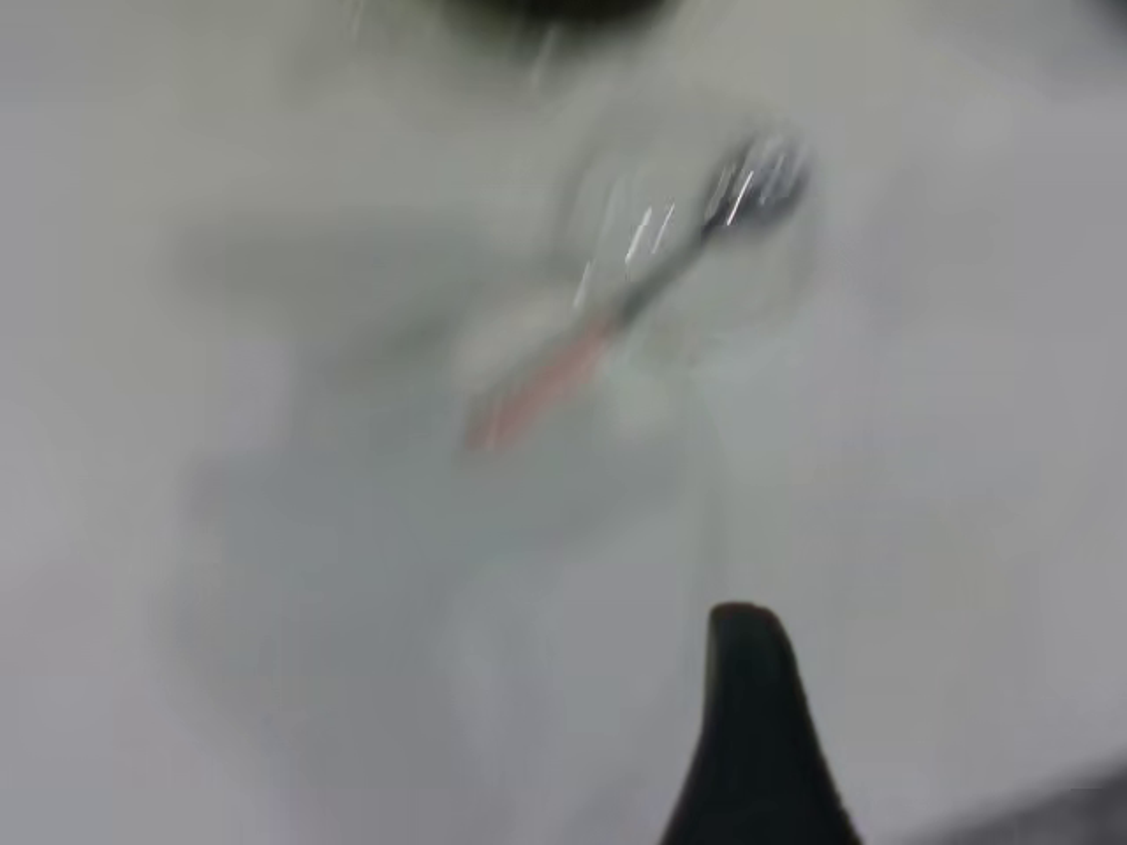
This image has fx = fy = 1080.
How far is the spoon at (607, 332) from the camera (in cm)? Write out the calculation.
Physical size ≈ 14.3 cm
Edges: (488, 449), (799, 145)
Apparent size = √((799 - 488)² + (449 - 145)²) = 435 px
Depth = focal length · physical size / apparent size = 1080 · 14.3 / 435 = 35.5 cm
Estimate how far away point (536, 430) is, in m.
0.36
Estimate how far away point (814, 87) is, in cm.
35.6
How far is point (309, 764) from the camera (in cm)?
36.5
